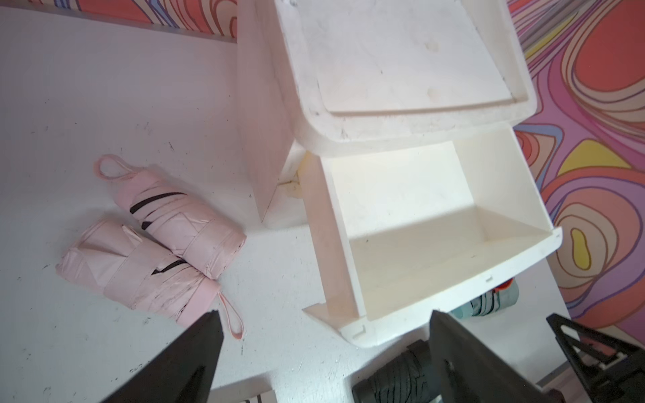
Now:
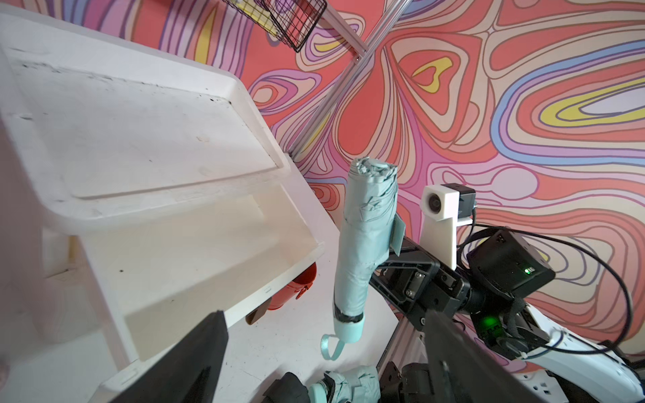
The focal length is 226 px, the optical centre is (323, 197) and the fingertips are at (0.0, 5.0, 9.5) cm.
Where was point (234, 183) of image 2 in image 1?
[472, 118]
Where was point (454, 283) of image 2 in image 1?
out of view
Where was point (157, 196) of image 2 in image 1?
[394, 123]
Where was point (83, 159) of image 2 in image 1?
[326, 65]
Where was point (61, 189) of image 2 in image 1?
[317, 99]
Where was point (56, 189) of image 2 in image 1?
[314, 98]
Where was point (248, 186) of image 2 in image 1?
[485, 124]
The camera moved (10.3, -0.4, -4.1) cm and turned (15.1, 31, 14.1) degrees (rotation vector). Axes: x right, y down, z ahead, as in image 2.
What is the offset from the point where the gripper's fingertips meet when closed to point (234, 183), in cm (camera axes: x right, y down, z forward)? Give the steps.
Same point in image 1: (472, 118)
Lens distortion: small
Corrected for the turn = (472, 118) rotated by (-15.1, -31, -14.1) degrees = (318, 174)
Parallax in x = 318 - 234 = 84 px
Pixels from centre = 318 - 323 = -5 px
Depth = (focal length · move right - pixels from centre · move ahead) / parallax = (226 · 10.3 - (-5) · (-4.1)) / 84 = (2327.8 - 20.5) / 84 = 2307.3 / 84 = 27.5 cm
Right of the camera = (x - centre x) · depth / focal length = (234 - 323) · 27.5 / 226 = -10.8 cm
Down from the camera = (y - centre y) · depth / focal length = (183 - 197) · 27.5 / 226 = -1.7 cm
Offset = (right, down, depth) - fingertips = (-10.8, -1.7, 27.5) - (0.0, 5.0, 9.5) = (-10.8, -6.7, 18.0) cm
Between the fingers? no
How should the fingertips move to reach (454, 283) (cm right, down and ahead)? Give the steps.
Same point in image 1: out of view, so can't triangulate
Estimated depth ≈ 23.7 cm
Right of the camera ≈ 13.7 cm
Down from the camera ≈ 8.4 cm
Offset = (right, down, depth) - fingertips = (13.7, 8.4, 23.7) - (0.0, 5.0, 9.5) = (13.7, 3.4, 14.2) cm
Between the fingers? no
